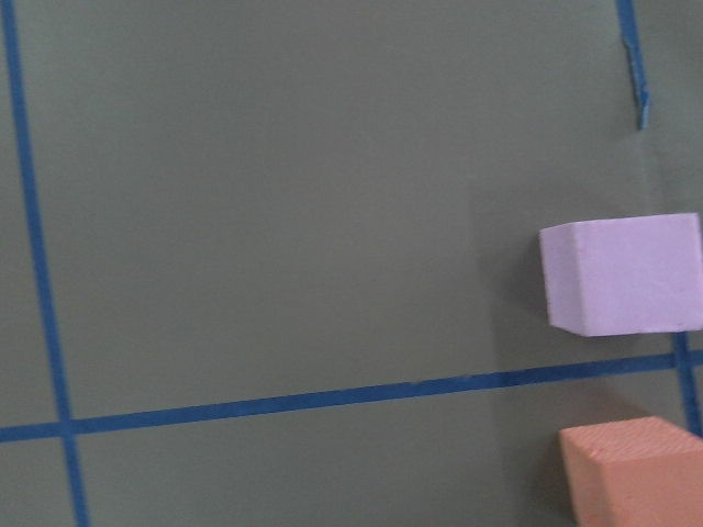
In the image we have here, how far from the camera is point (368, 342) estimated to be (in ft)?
1.069

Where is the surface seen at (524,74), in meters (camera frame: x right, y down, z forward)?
(0.108, -0.121, 0.320)

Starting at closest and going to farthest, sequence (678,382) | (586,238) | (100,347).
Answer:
(586,238) → (678,382) → (100,347)

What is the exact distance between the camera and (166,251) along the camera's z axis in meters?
0.335

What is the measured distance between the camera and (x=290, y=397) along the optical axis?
12.94 inches

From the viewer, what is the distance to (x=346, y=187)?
0.327 metres

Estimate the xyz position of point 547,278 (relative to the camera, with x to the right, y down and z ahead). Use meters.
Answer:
(0.119, 0.007, 0.312)

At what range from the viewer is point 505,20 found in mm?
321

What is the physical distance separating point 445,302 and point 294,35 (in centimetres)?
19.7

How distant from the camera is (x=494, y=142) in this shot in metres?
0.321

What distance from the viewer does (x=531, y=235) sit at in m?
0.319

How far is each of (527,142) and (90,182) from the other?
0.934ft

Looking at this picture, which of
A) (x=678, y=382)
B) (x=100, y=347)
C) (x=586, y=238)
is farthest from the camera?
(x=100, y=347)

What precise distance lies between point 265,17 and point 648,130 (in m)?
0.252

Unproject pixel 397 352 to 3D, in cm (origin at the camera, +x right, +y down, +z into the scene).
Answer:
(2.9, 5.5, 32.5)

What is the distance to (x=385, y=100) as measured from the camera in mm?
326

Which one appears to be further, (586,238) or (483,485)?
(483,485)

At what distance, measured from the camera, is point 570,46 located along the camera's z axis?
12.54 inches

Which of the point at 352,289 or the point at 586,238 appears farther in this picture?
the point at 352,289

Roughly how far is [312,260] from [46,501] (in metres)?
0.240

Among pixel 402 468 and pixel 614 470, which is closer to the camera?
pixel 614 470

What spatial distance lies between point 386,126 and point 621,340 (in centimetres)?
19.8

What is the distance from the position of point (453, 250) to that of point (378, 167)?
7.1 centimetres
